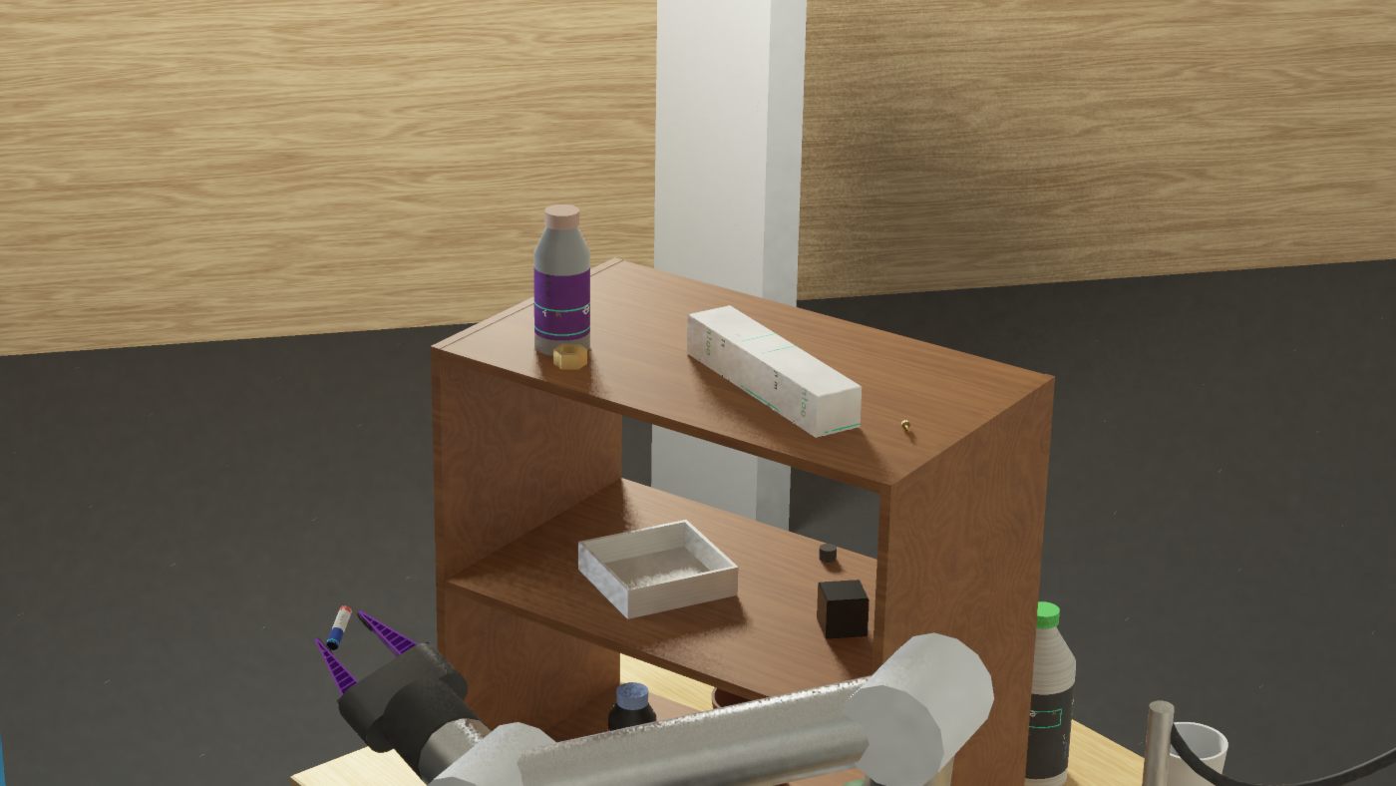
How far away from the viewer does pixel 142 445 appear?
5.50 metres

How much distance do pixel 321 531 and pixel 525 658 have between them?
2497mm

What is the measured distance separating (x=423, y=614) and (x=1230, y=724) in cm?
138.0

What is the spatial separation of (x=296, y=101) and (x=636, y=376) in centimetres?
350.7

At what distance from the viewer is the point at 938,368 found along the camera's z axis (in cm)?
247.2

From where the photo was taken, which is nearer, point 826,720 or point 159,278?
point 826,720

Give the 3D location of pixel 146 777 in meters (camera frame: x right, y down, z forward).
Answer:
(-0.855, 0.596, 4.381)

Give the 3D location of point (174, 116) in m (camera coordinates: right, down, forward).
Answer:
(-1.067, -0.565, 5.769)

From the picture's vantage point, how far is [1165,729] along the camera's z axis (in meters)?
2.31

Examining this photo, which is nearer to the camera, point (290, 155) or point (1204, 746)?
point (1204, 746)

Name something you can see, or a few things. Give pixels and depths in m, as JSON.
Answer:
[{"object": "nut", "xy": [570, 356], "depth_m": 2.450}, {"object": "battery", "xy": [339, 627], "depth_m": 2.400}]

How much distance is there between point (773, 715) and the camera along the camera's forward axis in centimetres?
213.1

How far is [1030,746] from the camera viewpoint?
2.70 metres

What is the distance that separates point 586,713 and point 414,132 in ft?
10.60

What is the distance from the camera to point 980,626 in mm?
2458

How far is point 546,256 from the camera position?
8.035ft

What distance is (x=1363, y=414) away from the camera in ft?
18.82

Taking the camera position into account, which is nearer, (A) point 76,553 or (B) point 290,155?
(A) point 76,553
